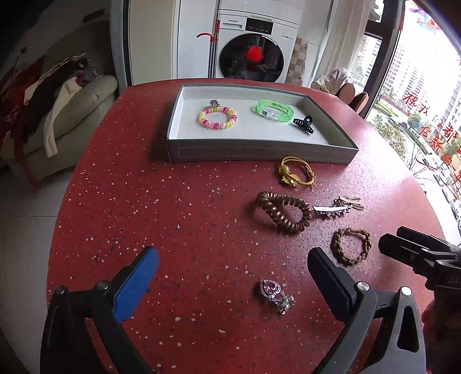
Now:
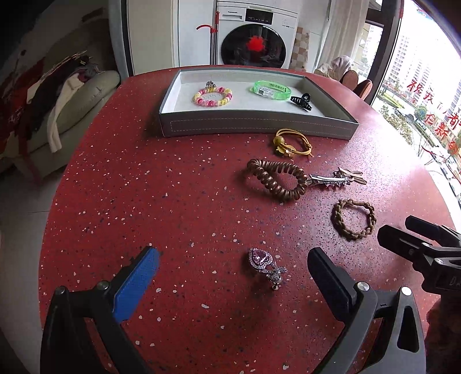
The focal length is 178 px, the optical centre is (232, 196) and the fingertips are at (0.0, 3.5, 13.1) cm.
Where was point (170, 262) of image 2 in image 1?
[187, 293]
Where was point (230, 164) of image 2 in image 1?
[239, 196]
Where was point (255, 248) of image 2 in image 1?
[265, 279]
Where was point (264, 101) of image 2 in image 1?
[267, 123]
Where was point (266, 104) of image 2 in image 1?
[269, 127]
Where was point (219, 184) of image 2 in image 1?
[230, 217]
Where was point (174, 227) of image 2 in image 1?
[189, 260]
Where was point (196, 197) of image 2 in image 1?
[208, 230]
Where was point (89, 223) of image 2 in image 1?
[98, 251]
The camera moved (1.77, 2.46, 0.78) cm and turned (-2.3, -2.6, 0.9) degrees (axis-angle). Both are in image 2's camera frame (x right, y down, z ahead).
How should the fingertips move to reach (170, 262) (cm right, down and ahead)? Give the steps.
Same point in image 1: (187, 293)
Lens distortion: noticeable, but triangulation still works here
Without the rotation = (187, 293) rotated by (2.3, 2.6, -0.9) degrees = (198, 284)
Shift in x = 198 - 170 = 28 px
Pixels from centre = 198 - 232 = -34 px
Depth = (focal length · move right - pixels from centre · move ahead) / shift = (178 · 1.77 - (-34) · 0.78) / 28 = (315.06 - (-26.52)) / 28 = 341.58 / 28 = 12.2 cm
Right of the camera ≈ -4.6 cm
Down from the camera ≈ 5.0 cm
From the fingertips = (right, down, depth) - fingertips = (-4.6, 5.0, 12.2) - (0.0, 3.5, 13.1) = (-4.6, 1.5, -0.9) cm
Is that point where the fingertips would close? maybe
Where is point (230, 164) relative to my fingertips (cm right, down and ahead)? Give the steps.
Same point in image 1: (239, 196)
Lens distortion: small
Without the rotation = (239, 196) rotated by (2.3, 2.6, -0.9) degrees = (247, 189)
Shift in y = 189 - 164 = 25 px
Pixels from centre = 189 - 196 = -7 px
Depth = (focal length · move down - pixels from centre · move ahead) / shift = (178 · 2.46 - (-7) · 0.78) / 25 = (437.88 - (-5.46)) / 25 = 443.34 / 25 = 17.7 cm
Right of the camera = (x - centre x) · depth / focal length = (230 - 232) · 17.7 / 178 = -0.2 cm
Down from the camera = (y - centre y) · depth / focal length = (164 - 196) · 17.7 / 178 = -3.2 cm
From the fingertips = (right, down, depth) - fingertips = (-0.2, -3.2, 17.7) - (0.0, 3.5, 13.1) = (-0.2, -6.7, 4.6) cm
Is that point where the fingertips would close? no
